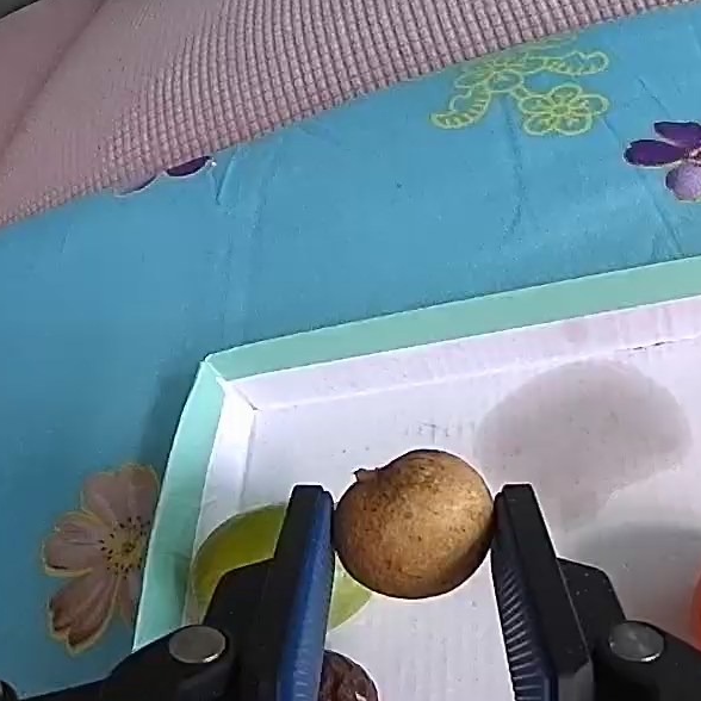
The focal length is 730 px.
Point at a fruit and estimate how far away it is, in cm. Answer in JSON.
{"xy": [415, 523], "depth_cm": 11.0}
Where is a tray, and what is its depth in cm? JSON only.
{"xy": [646, 275], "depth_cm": 19.6}
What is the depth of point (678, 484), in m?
0.183
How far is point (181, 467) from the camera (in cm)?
21.1
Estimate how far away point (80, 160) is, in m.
0.445
